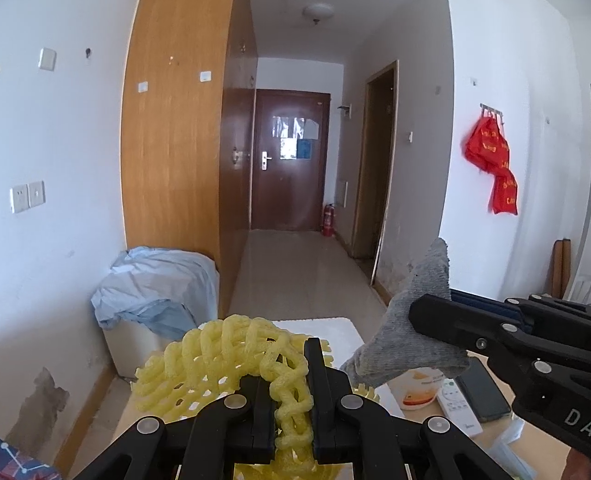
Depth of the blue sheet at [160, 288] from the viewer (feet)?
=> 3.8 feet.
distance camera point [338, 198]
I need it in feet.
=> 12.6 feet.
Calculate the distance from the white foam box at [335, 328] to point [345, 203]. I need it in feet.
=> 10.8 feet.
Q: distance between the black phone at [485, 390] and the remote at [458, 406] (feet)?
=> 0.3 feet.
